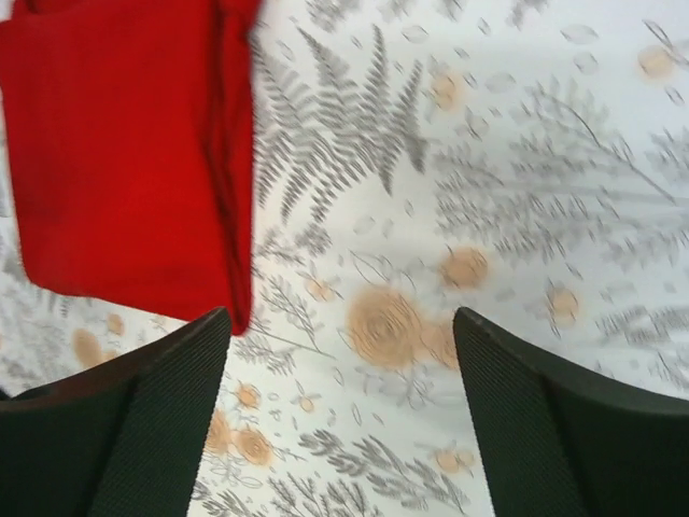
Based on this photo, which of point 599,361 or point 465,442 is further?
point 465,442

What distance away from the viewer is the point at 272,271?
25.5 cm

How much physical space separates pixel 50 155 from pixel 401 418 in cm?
30.3

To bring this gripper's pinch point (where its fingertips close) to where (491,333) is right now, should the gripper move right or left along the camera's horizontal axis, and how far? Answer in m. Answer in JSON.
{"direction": "right", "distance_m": 0.041}

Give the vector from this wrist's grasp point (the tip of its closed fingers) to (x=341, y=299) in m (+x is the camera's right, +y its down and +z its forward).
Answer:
(0.000, 0.001, 0.087)

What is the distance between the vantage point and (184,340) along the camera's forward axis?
0.359 ft

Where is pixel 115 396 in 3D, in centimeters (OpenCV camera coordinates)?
(-4.2, 2.4, 7.7)

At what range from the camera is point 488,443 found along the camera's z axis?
0.380 feet

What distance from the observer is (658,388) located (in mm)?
172

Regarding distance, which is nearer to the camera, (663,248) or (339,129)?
(663,248)

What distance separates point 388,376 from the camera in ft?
0.759

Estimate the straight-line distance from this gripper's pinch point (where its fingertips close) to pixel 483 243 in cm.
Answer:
8.4

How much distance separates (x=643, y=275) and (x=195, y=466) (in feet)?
0.578

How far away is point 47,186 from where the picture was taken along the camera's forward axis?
1.015 feet

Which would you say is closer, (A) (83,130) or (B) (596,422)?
(B) (596,422)

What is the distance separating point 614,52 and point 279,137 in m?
0.158

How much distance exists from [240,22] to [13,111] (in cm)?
22.0

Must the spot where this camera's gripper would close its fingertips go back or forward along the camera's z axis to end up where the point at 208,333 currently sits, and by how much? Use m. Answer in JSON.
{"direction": "back", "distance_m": 0.022}

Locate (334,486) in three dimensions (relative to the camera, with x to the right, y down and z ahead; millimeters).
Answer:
(-7, 141, 265)

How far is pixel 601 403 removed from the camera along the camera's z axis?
0.067 metres

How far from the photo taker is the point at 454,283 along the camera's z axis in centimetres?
20.4

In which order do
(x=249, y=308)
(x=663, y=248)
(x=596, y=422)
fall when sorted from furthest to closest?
(x=249, y=308)
(x=663, y=248)
(x=596, y=422)

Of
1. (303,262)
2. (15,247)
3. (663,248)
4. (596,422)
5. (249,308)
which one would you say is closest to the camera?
(596,422)

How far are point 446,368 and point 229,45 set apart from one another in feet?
0.669

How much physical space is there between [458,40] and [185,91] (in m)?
0.150

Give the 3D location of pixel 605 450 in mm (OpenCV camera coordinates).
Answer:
(39, 28, 63)

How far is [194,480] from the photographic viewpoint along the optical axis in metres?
0.116
